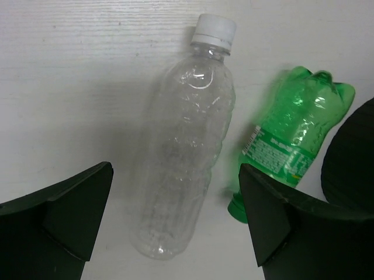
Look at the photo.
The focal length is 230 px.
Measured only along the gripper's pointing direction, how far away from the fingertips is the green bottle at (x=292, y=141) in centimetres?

4.5cm

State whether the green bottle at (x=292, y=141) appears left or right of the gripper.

Right

